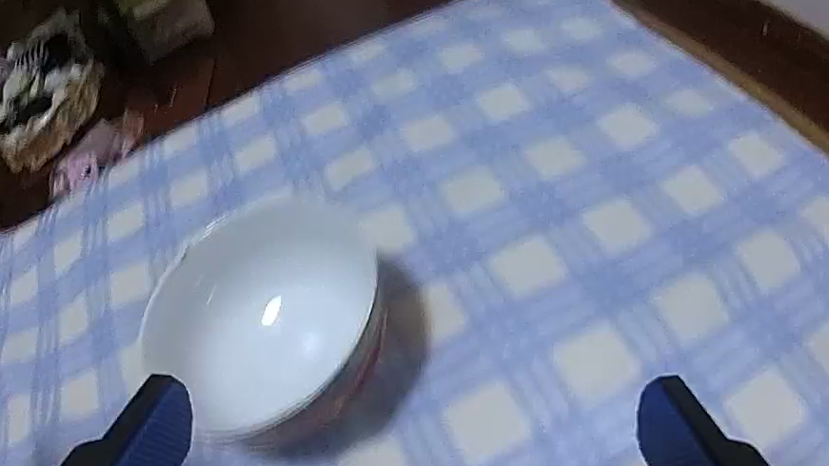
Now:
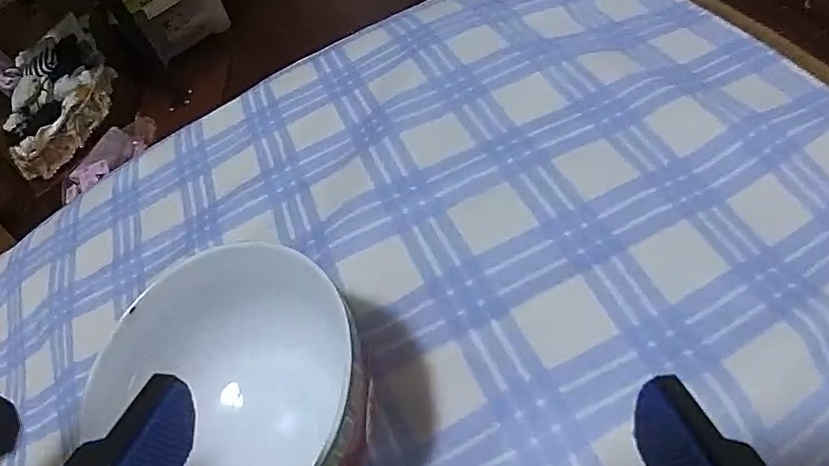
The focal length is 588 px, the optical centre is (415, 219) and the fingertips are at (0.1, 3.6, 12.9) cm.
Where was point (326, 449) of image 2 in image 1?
[343, 364]
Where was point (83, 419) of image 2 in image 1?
[118, 361]
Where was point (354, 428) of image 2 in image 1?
[368, 353]
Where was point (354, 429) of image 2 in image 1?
[368, 354]
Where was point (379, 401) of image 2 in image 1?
[385, 327]
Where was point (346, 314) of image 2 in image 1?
[369, 267]
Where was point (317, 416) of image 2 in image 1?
[338, 338]
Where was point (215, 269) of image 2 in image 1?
[259, 219]
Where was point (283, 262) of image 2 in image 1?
[313, 216]
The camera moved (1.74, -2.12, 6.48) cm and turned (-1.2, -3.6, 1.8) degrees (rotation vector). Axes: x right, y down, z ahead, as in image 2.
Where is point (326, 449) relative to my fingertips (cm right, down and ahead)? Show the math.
Same point in image 1: (343, 364)
Lens distortion: too large to triangulate
Depth by eye ≈ 13.7 cm
Right of the camera ≈ -2.2 cm
Down from the camera ≈ 5.7 cm
From the fingertips = (right, down, depth) - fingertips = (-2.2, 5.7, 13.7) - (0.1, 3.6, 12.9) = (-2.3, 2.1, 0.8) cm
Would the fingertips close on that exact spot? no
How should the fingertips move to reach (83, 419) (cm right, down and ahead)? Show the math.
Same point in image 1: (118, 361)
Lens distortion: too large to triangulate
Depth by eye ≈ 17.8 cm
Right of the camera ≈ -11.9 cm
Down from the camera ≈ 7.2 cm
From the fingertips = (right, down, depth) - fingertips = (-11.9, 7.2, 17.8) - (0.1, 3.6, 12.9) = (-12.0, 3.6, 4.9) cm
Would the fingertips close on that exact spot? no
